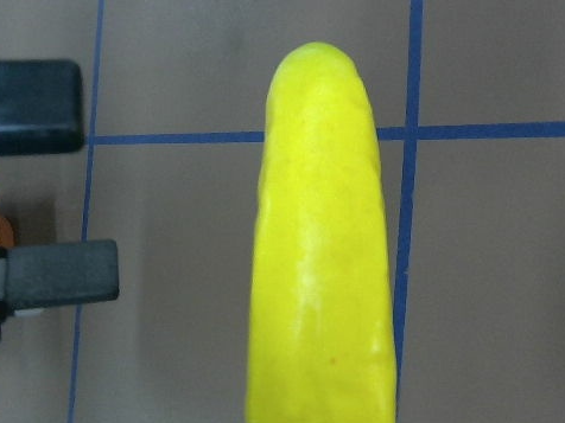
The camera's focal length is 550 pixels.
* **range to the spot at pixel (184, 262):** 0.575 meters
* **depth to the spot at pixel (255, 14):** 0.532 meters
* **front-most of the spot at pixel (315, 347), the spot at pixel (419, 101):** the spot at pixel (315, 347)
